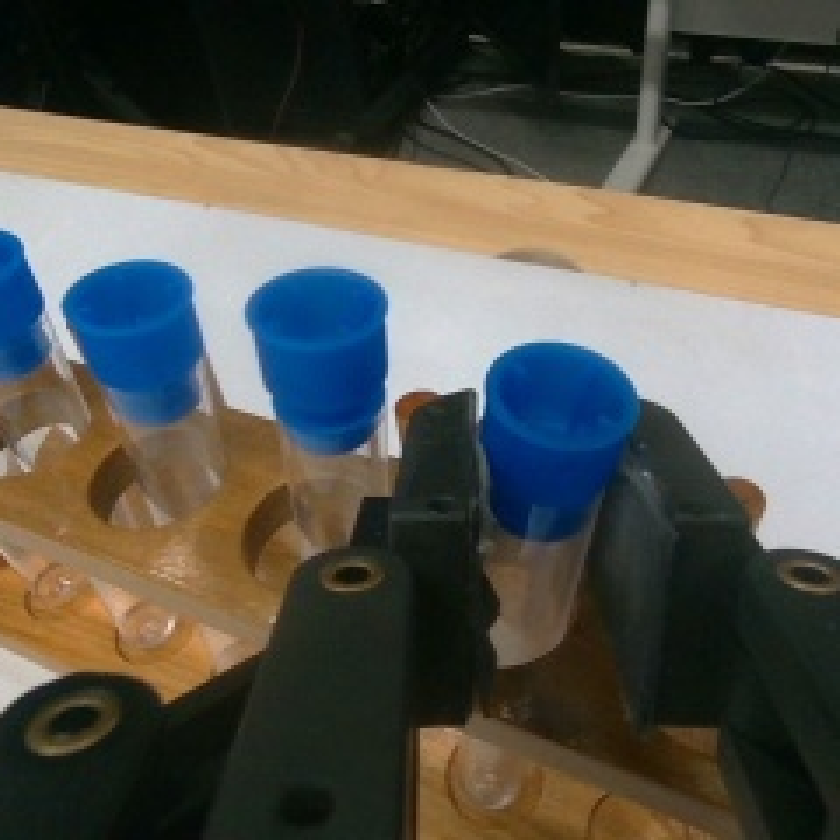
Input: Compared with 1 inch, is the blue screw cap seen at (131, 306) wider?
A) No B) Yes
Output: A
Input: Should the blue screw cap seen at (131, 306) be moved right or left so that it lands in the horizontal middle of the photo?
A) right B) left
Output: A
